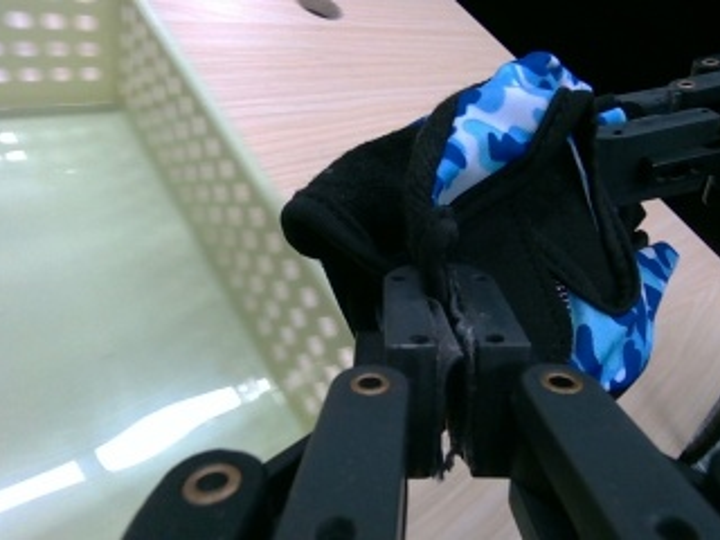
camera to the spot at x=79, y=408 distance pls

21.3 centimeters from the camera.

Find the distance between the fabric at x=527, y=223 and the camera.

That's 10.5 centimeters.

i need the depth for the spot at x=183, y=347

It's roughly 24.3 centimeters from the lens.

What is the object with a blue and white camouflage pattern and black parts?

It is a fabric item that looks like a glove.

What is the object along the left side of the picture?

A pale green plastic basket

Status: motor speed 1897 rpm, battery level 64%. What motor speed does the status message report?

1897 rpm

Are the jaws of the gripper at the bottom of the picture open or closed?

The gripper's jaws are closed.

